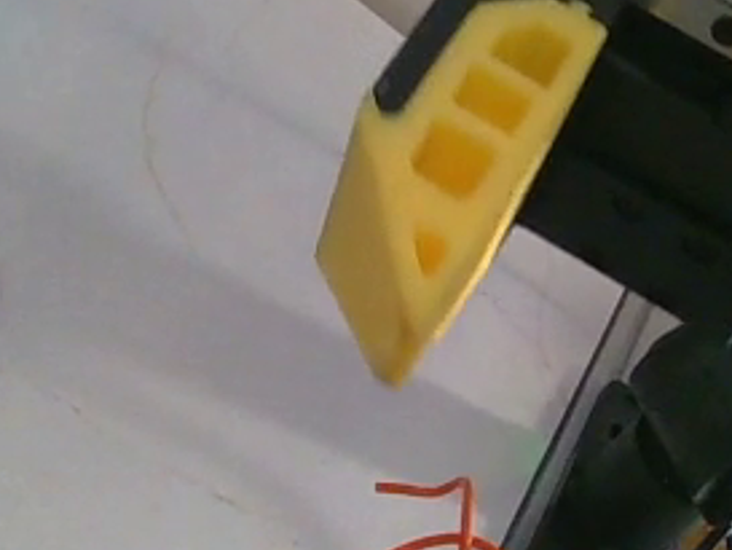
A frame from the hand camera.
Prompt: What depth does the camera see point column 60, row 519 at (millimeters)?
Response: Point column 60, row 519 sits about 427 mm away.

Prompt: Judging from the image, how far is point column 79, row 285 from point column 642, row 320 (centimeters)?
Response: Best guess: 38.0 cm.

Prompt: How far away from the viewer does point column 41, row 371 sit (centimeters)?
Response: It's roughly 46.7 cm from the lens.

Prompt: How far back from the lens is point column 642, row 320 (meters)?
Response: Its depth is about 0.708 m.

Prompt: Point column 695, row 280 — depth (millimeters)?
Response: 202 mm.

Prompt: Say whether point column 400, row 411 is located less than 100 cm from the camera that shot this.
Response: Yes

